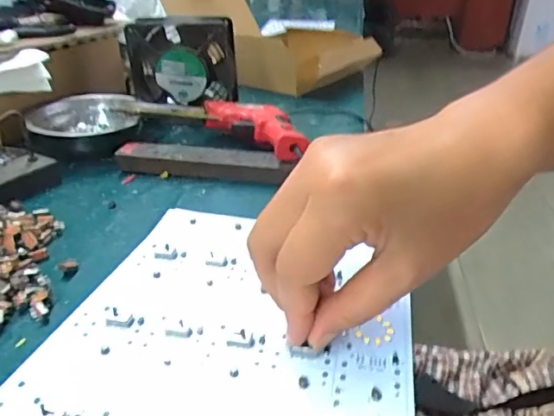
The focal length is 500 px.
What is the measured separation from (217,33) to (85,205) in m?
0.248

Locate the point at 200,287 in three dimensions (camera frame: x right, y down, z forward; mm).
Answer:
(-43, 45, 277)

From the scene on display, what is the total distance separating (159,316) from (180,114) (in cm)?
30.9

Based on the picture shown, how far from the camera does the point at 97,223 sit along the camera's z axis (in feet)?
1.334

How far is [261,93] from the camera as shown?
2.112 feet

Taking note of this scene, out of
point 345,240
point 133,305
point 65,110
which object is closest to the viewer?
point 345,240

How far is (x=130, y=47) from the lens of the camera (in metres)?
0.566

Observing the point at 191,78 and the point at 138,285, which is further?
the point at 191,78

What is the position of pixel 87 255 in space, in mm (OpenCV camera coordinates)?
(-140, 35, 367)

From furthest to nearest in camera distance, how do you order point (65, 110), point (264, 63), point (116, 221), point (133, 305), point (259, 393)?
point (264, 63), point (65, 110), point (116, 221), point (133, 305), point (259, 393)

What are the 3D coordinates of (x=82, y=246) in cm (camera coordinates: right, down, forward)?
(-14.8, 2.9, 37.8)

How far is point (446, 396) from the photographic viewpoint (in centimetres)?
34.6

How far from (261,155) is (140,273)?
0.712 ft

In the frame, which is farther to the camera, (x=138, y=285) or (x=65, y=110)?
(x=65, y=110)

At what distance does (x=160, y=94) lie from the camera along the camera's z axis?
58.6cm

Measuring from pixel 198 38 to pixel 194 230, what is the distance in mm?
322

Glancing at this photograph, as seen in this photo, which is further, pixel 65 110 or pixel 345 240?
pixel 65 110

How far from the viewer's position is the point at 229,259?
0.299 m

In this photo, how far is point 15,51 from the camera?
51.2 centimetres

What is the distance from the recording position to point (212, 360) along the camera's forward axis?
234 millimetres

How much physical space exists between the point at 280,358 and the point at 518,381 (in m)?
0.223

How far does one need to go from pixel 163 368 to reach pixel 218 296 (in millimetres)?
55

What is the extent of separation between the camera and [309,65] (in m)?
0.712
